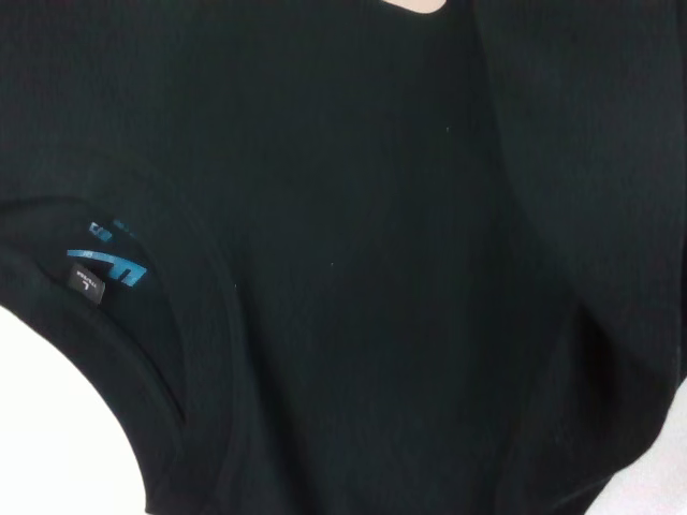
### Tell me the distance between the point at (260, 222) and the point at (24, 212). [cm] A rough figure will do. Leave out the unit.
11

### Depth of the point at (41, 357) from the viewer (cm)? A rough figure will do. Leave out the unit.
28

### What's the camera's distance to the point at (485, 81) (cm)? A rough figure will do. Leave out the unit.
23

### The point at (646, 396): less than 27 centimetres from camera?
Yes

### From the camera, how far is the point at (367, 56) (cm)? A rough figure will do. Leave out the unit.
24

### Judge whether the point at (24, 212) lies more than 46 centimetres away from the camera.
No

